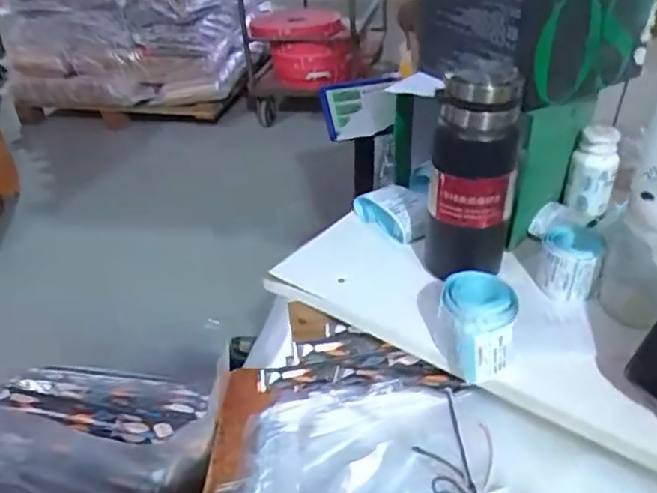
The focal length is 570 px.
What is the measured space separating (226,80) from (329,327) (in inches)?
77.99

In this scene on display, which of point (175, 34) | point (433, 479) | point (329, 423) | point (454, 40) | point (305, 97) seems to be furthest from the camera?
point (305, 97)

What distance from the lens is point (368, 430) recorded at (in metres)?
0.52

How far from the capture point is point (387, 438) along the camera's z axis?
504mm

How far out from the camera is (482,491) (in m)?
0.47

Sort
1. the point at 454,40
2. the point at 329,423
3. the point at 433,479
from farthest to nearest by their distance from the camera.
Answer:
the point at 454,40, the point at 329,423, the point at 433,479

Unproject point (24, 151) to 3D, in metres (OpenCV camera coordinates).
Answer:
(-1.298, -0.404, 2.412)

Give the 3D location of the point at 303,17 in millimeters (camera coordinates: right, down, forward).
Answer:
(-99, -886, 2187)

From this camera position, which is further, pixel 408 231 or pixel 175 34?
pixel 175 34

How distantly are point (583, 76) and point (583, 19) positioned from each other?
59 millimetres

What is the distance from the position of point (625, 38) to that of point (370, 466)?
47.8cm

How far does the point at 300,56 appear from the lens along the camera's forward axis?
7.906 feet

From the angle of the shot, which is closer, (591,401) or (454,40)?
(591,401)

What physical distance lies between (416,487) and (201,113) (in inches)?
90.18

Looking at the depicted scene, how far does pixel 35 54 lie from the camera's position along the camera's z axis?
248.9 cm

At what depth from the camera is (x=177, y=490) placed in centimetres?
57.2

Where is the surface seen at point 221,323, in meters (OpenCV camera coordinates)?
(-0.468, 0.336, 2.469)

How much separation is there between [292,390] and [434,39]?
1.394 feet

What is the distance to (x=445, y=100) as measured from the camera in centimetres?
50.6

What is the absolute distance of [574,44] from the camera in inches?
20.92

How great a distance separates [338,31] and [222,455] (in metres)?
2.00

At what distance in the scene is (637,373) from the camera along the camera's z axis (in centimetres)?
44.1
